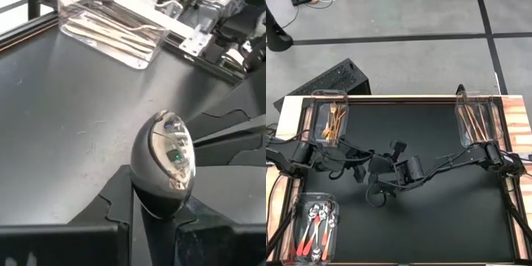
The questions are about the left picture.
What's the actual width across the spoon located at x=165, y=157 (cm)? Write numbers in words.
two centimetres
Find the distance between the spoon located at x=165, y=157 and the camera. (in cm) Write numbers in words.
seven centimetres
Please estimate the real-world length of the spoon located at x=165, y=157, taking its longest visible dimension. (in cm) Write numbers in words.
three centimetres
